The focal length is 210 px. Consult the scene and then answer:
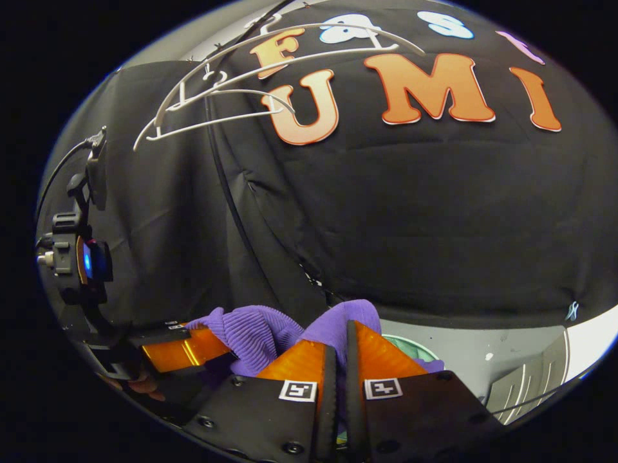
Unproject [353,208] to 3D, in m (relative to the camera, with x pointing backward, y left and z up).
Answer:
(-0.714, -0.155, 0.093)

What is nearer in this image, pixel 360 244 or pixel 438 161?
pixel 438 161

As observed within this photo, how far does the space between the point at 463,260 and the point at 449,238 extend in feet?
0.39

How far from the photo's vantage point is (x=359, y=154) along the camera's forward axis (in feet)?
1.98

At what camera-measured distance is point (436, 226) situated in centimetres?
58.3

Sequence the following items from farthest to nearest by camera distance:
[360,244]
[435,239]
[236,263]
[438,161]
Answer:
1. [236,263]
2. [360,244]
3. [435,239]
4. [438,161]

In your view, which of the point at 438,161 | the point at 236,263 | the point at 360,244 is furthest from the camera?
the point at 236,263

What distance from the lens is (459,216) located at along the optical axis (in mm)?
523

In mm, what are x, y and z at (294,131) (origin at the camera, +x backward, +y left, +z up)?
(-674, 64, 415)

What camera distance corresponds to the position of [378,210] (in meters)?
0.67

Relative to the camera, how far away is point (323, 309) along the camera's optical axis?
106.3 cm

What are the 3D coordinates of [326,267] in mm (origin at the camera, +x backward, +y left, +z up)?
(-938, -77, -188)

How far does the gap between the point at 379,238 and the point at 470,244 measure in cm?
33.9

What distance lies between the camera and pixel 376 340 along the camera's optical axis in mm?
96

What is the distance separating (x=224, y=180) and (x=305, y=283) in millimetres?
729

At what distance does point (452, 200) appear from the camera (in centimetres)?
51.7

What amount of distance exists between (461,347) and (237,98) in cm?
164.5

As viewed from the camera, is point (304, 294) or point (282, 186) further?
point (304, 294)

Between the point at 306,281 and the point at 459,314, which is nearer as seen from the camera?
the point at 459,314

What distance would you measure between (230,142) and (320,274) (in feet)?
2.76

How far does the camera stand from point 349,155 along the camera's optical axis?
622 millimetres

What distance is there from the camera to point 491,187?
1.387ft

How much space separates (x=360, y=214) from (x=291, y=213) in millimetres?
320
